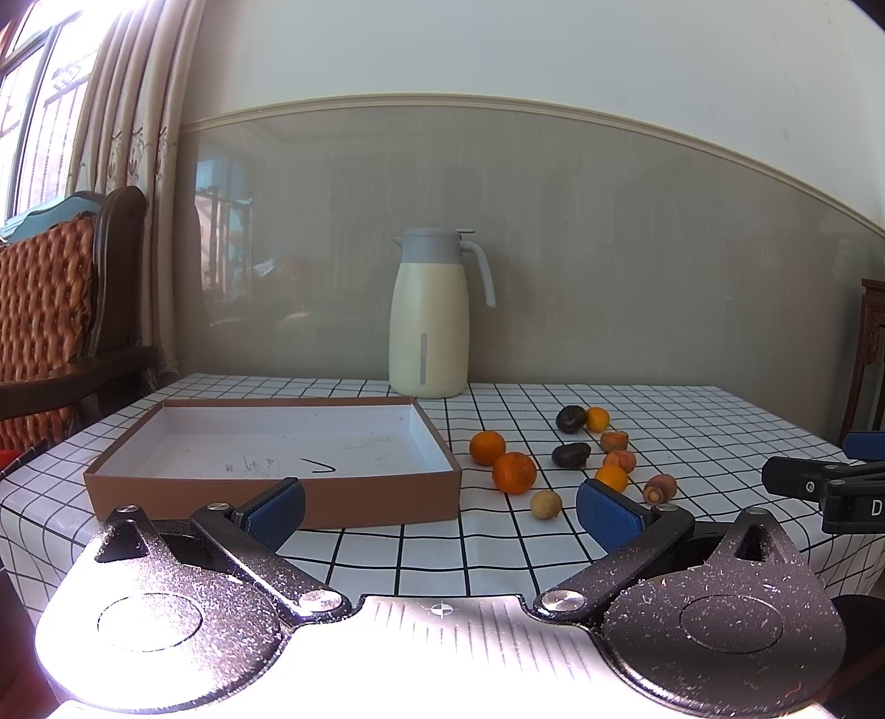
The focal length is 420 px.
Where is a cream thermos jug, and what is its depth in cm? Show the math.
Location: (431, 308)
Opposite edges: (438, 397), (446, 229)
Apparent size = √((446 - 438)² + (397 - 229)²) = 168 px
Real size ≈ 27.1 cm
Depth = focal length · real size / apparent size = 420 · 27.1 / 168 = 67.8 cm
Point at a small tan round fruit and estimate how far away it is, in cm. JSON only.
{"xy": [545, 505], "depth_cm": 33.2}
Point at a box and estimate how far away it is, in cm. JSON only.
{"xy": [370, 460], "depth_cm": 44.0}
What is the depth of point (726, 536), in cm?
7.2
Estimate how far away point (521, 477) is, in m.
0.373
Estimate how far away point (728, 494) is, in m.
0.353
